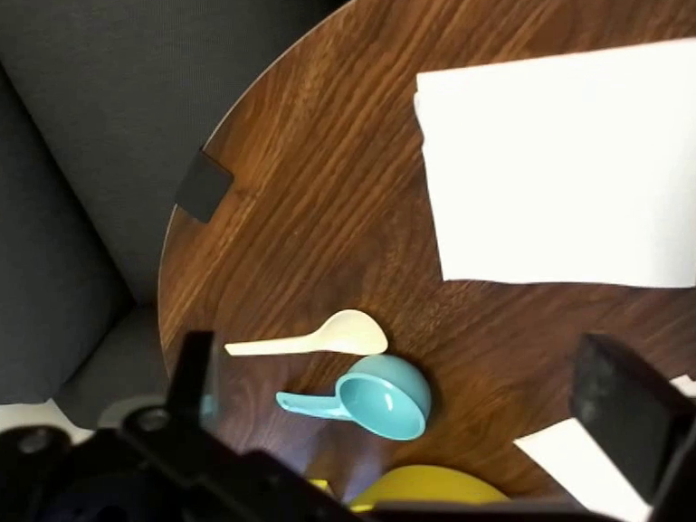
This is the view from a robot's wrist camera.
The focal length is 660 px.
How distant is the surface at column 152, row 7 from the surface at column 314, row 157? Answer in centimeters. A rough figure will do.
85 cm.
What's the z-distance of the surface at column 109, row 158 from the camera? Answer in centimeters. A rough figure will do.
132 cm.
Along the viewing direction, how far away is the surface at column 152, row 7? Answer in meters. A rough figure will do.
1.09 m.
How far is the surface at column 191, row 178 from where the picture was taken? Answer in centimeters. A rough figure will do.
42 cm.
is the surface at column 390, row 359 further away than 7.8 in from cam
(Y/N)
Y.
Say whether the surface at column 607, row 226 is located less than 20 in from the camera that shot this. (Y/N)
Y.
